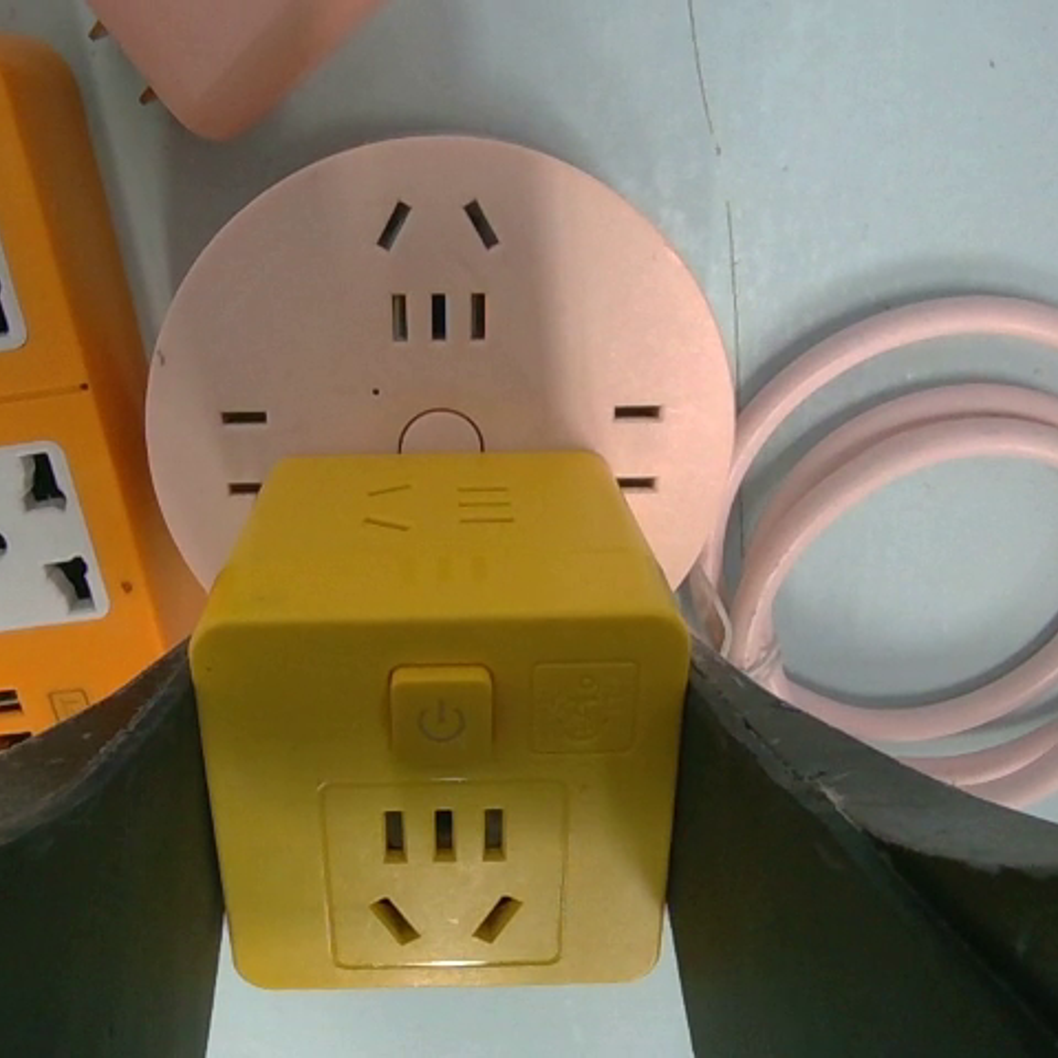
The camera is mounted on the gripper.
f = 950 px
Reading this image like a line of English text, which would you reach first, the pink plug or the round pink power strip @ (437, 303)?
The pink plug

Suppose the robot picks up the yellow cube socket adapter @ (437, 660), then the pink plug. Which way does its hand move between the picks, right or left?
Left

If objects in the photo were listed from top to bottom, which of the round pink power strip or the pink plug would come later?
The round pink power strip

